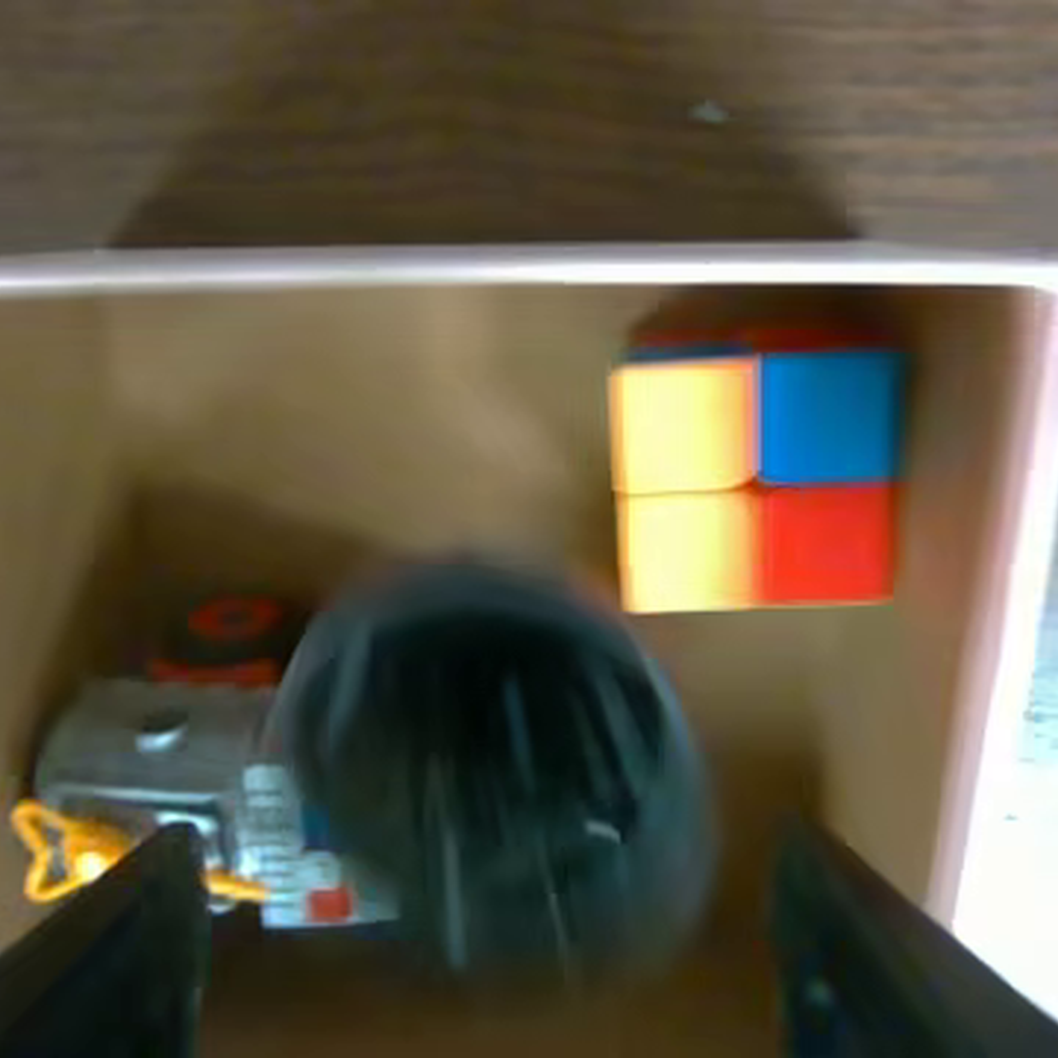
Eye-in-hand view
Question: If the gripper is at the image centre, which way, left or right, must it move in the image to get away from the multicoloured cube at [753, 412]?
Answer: left

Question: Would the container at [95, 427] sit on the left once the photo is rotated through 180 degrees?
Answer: no

